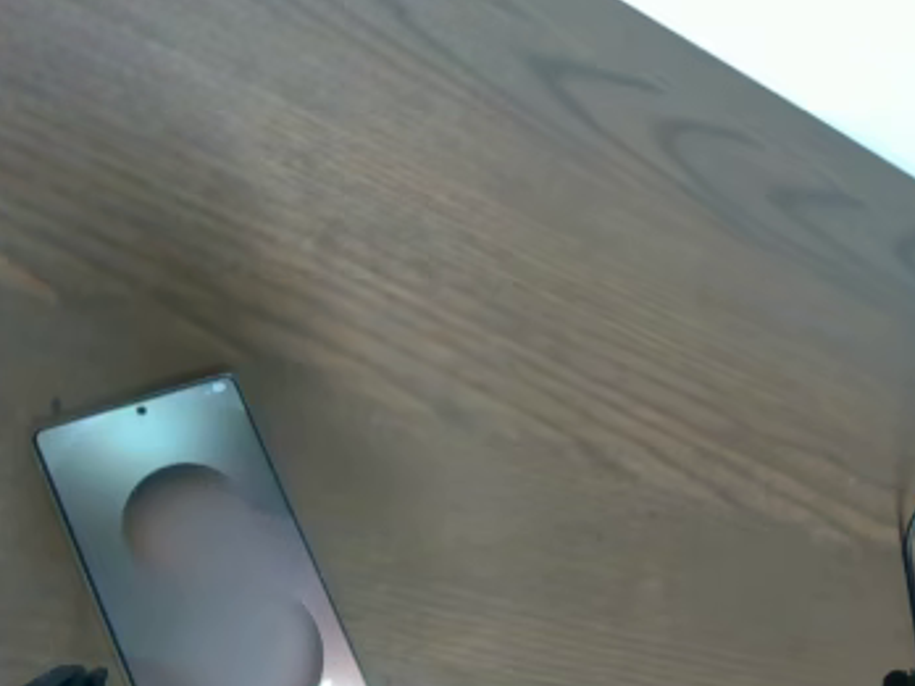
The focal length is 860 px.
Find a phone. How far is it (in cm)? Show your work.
Position in the image: (235, 653)
Edges: (115, 651), (318, 569)
Apparent span = sqrt((318 - 115)^2 + (651 - 569)^2) = 219 px
Real span: about 7.5 cm
Distance = focal length * real span / apparent span = 860 * 7.5 / 219 = 29.5 cm
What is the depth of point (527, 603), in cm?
38.6
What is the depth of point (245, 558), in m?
0.32
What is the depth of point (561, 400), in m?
0.44
